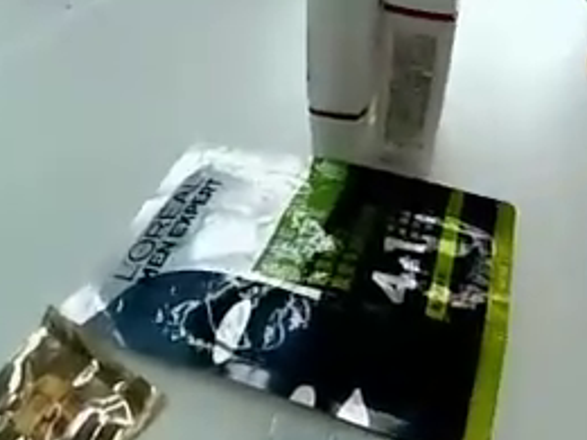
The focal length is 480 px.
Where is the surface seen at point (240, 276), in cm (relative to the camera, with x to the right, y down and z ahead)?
(-2.0, 2.1, 17.4)

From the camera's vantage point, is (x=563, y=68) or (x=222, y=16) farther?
(x=222, y=16)

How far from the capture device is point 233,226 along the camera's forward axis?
19.4 cm

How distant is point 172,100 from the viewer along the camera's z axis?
0.929 feet

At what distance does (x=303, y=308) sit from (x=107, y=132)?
0.564 feet

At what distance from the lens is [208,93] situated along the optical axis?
287 mm

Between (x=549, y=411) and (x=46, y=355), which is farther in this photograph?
(x=46, y=355)

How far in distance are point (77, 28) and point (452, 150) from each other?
392 millimetres

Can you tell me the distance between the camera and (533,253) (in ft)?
0.608

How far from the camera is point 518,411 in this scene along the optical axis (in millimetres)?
135

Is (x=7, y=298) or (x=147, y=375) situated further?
(x=7, y=298)

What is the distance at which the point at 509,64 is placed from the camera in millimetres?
327

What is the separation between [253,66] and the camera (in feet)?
1.023

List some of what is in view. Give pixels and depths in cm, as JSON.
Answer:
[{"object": "gold sachet", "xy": [57, 418], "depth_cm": 13.6}]

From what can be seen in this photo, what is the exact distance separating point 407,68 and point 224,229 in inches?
3.91

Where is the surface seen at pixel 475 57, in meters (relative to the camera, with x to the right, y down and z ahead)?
(0.135, -0.129, 0.331)

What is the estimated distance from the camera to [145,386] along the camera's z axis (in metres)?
0.145

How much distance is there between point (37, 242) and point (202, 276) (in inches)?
3.53
